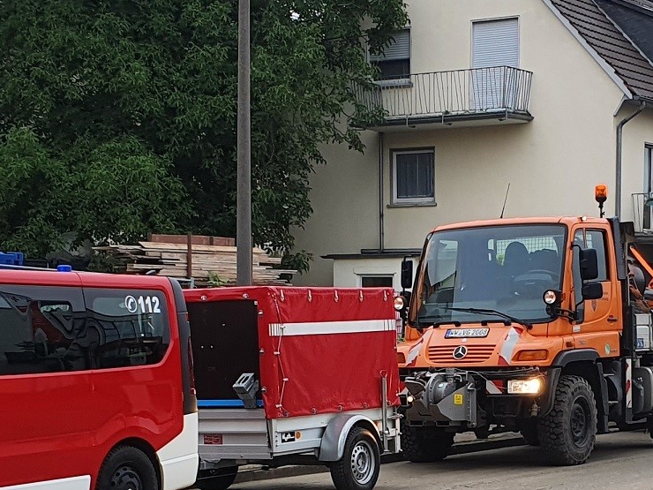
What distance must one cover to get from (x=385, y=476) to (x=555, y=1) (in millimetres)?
23151

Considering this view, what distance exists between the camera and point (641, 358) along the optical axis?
61.1ft

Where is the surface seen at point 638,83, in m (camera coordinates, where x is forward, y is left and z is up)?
(37.12, -7.74, 3.99)

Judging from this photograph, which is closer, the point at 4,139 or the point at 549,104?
the point at 4,139

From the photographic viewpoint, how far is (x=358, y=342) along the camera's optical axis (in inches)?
565

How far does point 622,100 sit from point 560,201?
2.86 meters

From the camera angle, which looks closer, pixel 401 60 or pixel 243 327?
pixel 243 327

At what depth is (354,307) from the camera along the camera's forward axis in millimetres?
14305

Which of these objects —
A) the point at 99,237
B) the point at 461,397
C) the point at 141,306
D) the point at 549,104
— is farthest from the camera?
the point at 549,104

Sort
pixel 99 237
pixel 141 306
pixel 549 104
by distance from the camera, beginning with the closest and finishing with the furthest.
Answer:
pixel 141 306, pixel 99 237, pixel 549 104

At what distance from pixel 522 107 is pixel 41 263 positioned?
13153 millimetres

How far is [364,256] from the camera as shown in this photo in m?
38.5

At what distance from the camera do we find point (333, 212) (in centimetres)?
3938

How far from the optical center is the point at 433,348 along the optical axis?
1649 centimetres

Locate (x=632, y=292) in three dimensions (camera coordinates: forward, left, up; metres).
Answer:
(18.41, -3.80, -0.61)

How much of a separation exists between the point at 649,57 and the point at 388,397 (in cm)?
2721

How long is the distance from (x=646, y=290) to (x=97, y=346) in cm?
1032

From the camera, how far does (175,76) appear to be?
31.6 meters

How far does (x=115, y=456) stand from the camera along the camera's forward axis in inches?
435

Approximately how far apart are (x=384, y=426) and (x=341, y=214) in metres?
24.8

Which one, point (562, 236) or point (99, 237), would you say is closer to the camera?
point (562, 236)

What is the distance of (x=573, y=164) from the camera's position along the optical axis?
36585 mm

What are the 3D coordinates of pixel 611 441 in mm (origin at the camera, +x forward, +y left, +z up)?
(20718, -4020, -2793)
